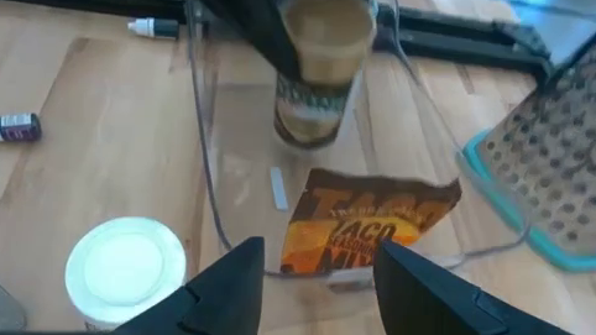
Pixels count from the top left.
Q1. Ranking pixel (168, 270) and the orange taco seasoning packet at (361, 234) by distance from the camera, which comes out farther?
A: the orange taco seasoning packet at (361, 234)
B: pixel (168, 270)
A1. A

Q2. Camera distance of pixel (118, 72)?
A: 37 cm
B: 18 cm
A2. A

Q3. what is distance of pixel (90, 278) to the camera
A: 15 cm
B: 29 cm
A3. A

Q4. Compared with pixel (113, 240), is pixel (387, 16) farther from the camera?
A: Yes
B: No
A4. A

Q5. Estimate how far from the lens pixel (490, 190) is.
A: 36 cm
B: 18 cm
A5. A

